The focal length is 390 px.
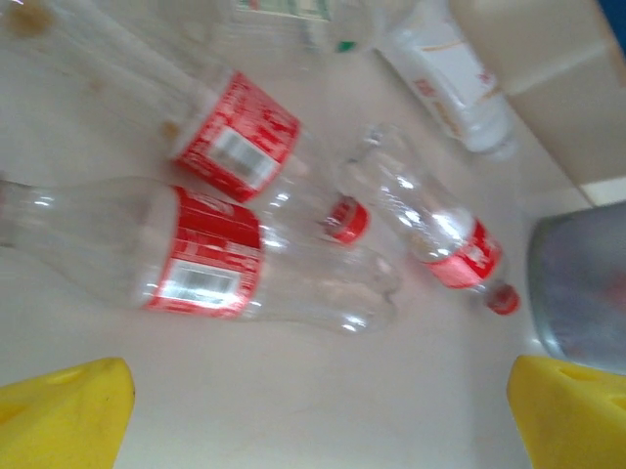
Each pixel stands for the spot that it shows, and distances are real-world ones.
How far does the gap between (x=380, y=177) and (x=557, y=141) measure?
1.571ft

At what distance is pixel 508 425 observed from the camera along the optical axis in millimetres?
423

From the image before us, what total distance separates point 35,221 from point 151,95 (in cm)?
9.8

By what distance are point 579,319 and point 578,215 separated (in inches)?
5.62

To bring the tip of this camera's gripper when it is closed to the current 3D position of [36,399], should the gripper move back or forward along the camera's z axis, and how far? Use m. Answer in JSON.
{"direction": "back", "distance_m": 0.022}

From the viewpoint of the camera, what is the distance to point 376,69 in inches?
14.34

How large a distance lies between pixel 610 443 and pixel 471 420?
371 millimetres

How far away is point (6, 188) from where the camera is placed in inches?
6.95

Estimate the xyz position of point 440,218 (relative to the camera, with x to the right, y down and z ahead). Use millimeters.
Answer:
(102, -13, 309)

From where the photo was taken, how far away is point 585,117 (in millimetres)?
552

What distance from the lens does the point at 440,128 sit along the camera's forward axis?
1.376 ft

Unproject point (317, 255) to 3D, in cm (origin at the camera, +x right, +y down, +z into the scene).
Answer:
(0.2, 1.3, 23.5)

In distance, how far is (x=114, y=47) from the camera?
0.219m

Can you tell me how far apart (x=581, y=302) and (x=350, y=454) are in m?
0.344

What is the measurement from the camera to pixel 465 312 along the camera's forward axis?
0.401m

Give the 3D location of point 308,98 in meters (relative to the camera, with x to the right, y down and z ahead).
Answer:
(-0.004, -0.108, 0.306)

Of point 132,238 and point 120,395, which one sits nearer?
point 120,395

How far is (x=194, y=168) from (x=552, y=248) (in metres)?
0.474

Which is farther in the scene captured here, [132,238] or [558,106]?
[558,106]

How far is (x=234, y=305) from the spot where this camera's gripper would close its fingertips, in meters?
0.100

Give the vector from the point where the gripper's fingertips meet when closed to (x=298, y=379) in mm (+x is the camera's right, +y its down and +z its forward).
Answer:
(-12, 66, 171)

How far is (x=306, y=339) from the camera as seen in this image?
0.273 metres

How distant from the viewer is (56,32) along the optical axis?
202 mm

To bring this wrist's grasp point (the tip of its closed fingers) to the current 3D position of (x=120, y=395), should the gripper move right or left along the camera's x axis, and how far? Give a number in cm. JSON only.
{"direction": "left", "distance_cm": 4.7}

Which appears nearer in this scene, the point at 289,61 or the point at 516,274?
the point at 289,61

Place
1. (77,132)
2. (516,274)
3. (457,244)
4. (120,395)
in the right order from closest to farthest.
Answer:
(120,395) < (77,132) < (457,244) < (516,274)

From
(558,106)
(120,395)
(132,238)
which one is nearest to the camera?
(120,395)
